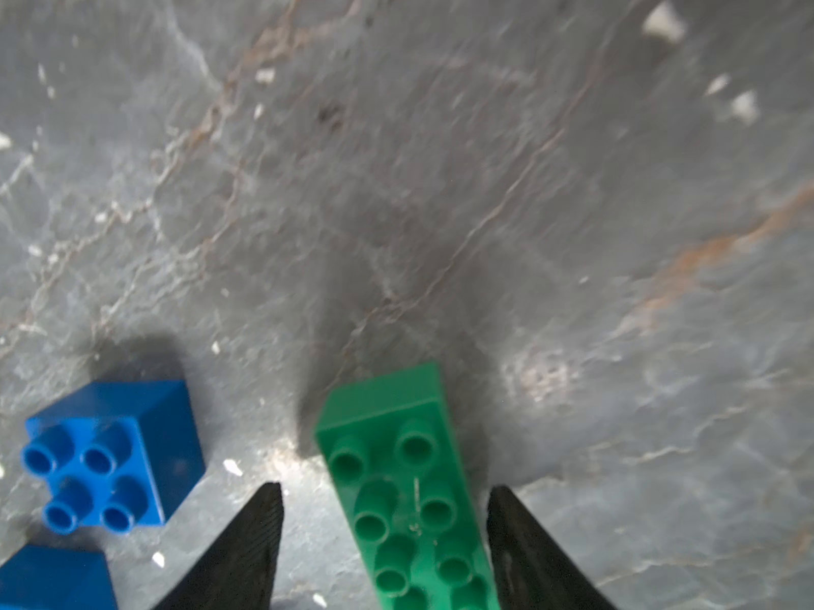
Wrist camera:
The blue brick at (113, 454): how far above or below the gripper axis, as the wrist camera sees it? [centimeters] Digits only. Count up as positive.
+2.1
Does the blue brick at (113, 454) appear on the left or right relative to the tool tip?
left
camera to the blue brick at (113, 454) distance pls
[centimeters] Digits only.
8.3
